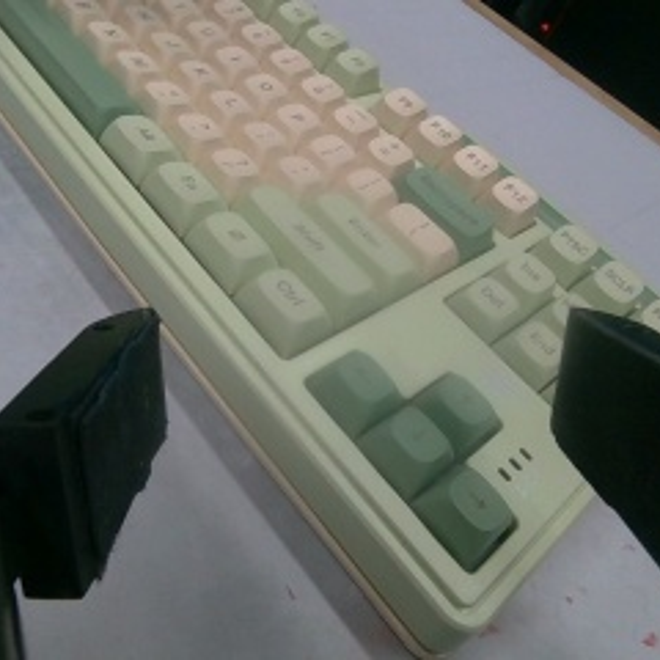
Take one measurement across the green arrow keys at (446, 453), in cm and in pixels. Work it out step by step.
True span: about 5.4 cm
Edges: (359, 352), (512, 529)
Apparent span = sqrt((512 - 359)^2 + (529 - 352)^2) = 234 px
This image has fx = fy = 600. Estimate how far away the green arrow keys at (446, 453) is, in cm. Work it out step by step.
Depth = focal length * true span / apparent span = 600 * 5.4 / 234 = 13.8 cm
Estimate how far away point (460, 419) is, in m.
0.146
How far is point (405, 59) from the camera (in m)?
0.357
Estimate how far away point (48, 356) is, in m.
0.153
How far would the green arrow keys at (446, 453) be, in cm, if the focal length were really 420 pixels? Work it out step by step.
Depth = focal length * true span / apparent span = 420 * 5.4 / 234 = 9.7 cm
